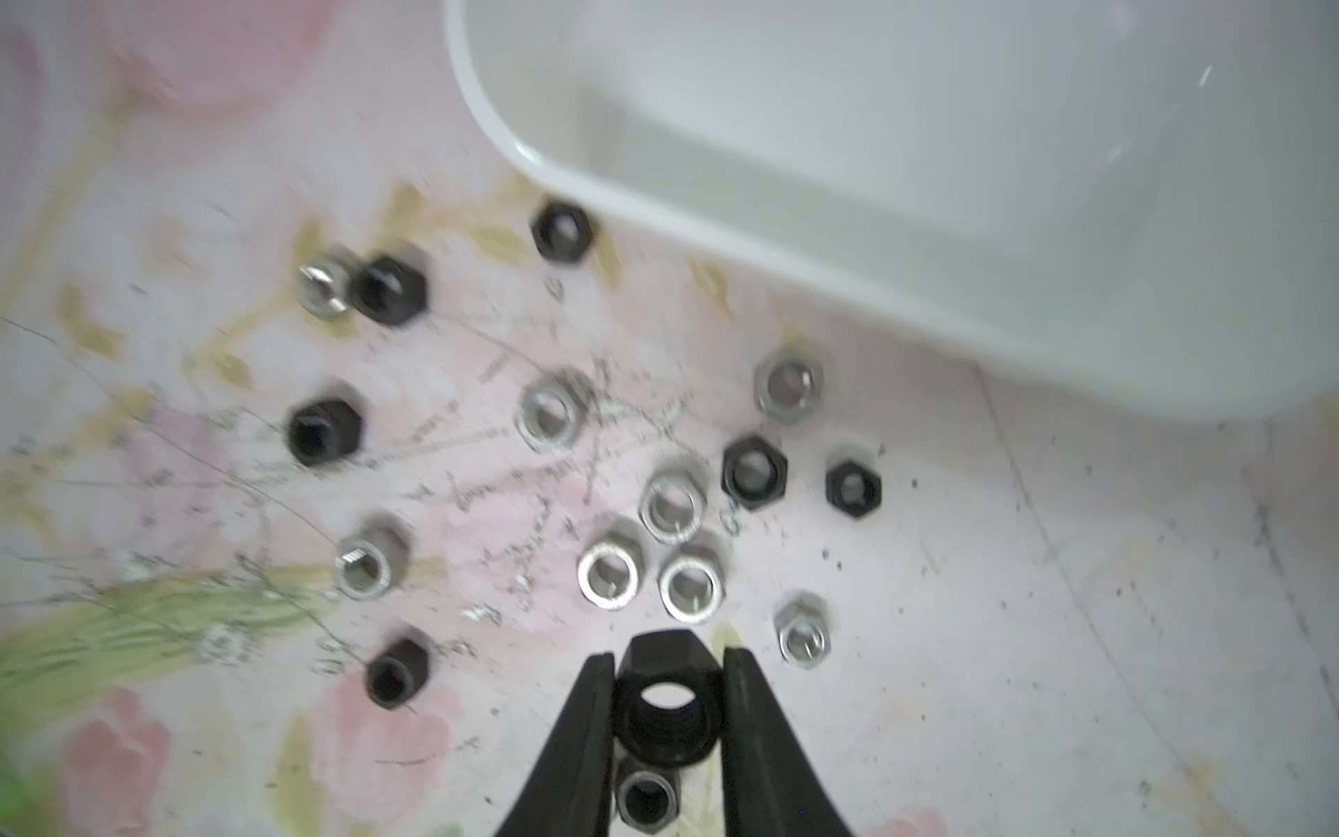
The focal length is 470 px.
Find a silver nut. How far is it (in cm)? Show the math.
Pixel: (788, 376)
Edges: (754, 385), (823, 385)
Size in the image = 823 - 754 = 69 px
True size ~ 2.7 cm
Depth = focal length * true size / size in the image = 470 * 2.7 / 69 = 18.4 cm
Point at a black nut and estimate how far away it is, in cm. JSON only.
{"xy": [755, 466], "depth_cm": 18.6}
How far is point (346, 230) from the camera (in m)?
0.20
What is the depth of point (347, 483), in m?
0.20
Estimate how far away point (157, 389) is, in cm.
20.6
